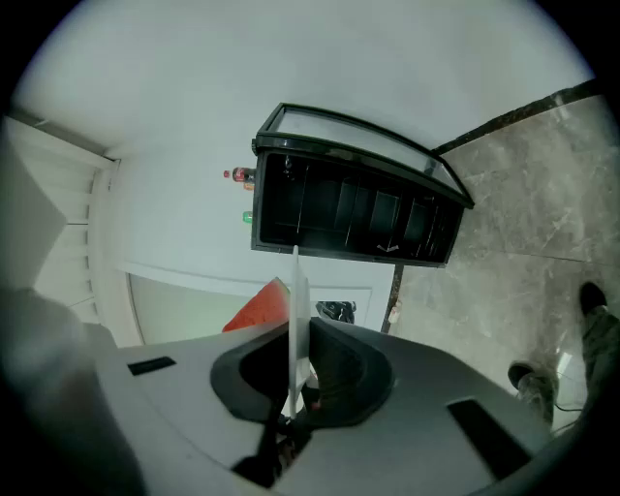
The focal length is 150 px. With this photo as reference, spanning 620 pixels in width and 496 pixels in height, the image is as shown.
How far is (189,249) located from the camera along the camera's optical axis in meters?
0.830

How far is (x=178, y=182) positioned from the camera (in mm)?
728

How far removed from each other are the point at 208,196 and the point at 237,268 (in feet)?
1.637

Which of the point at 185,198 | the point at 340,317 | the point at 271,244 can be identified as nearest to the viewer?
the point at 271,244

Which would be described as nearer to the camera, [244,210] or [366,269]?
[244,210]

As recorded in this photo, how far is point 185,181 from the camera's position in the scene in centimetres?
73.4

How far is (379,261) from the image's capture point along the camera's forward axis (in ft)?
2.023

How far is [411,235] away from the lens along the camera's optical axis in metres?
0.794

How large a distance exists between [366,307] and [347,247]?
702 millimetres

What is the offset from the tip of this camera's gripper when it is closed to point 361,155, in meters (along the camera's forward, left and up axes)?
(0.315, -0.180, 0.356)

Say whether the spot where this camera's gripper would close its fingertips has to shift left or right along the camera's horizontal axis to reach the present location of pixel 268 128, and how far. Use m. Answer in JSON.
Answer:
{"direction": "left", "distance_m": 0.125}

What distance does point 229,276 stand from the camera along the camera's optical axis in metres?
0.901

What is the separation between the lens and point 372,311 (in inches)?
42.06

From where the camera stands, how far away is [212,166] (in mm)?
738

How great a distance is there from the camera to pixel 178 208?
76.4cm

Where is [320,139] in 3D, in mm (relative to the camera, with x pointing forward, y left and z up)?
(392, -34, 335)

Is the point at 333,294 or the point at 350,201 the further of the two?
the point at 333,294

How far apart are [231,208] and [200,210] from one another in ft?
0.715

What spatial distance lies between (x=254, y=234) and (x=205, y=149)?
2.438ft

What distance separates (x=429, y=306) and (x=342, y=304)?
612mm

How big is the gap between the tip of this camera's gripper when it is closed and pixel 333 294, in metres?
0.967

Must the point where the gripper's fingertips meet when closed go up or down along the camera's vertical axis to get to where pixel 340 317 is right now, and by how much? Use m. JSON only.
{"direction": "down", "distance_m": 0.475}

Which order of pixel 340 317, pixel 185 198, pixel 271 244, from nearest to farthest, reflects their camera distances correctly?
pixel 271 244, pixel 185 198, pixel 340 317

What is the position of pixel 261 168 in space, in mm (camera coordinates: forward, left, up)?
(450, 164, 270)

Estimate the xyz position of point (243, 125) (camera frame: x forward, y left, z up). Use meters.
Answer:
(0.695, 0.399, 0.743)

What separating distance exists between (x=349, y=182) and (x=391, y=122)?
41.4 centimetres

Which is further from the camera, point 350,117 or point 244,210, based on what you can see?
point 244,210
